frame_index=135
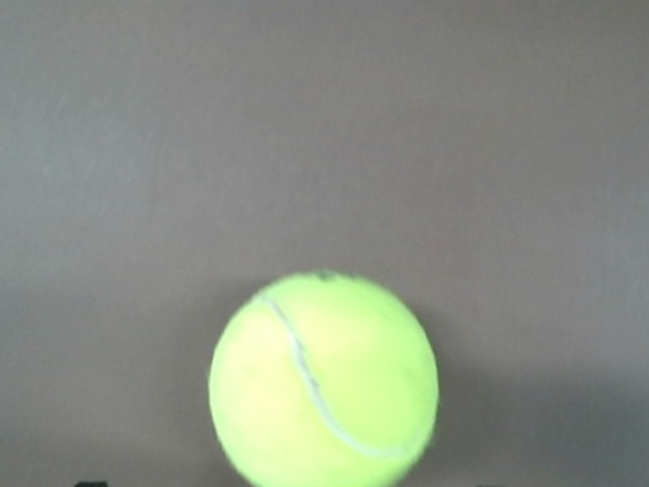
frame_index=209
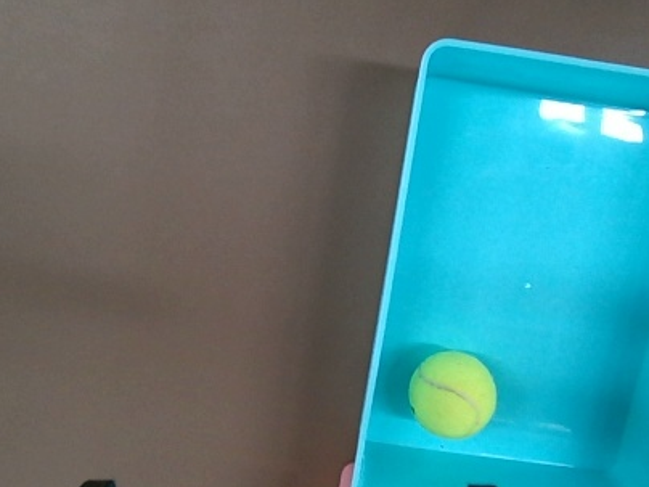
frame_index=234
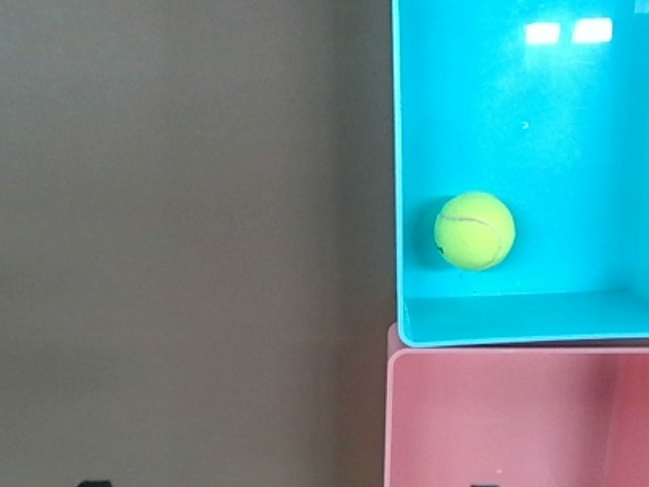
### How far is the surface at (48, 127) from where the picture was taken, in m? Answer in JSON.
{"answer_m": 0.540}

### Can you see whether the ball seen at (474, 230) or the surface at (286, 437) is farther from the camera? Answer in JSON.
{"answer": "surface at (286, 437)"}

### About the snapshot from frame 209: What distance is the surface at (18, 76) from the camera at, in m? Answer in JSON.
{"answer_m": 0.466}

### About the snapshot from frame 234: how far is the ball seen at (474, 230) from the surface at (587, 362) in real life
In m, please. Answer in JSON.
{"answer_m": 0.194}

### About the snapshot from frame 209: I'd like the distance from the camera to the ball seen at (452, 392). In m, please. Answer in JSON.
{"answer_m": 0.444}

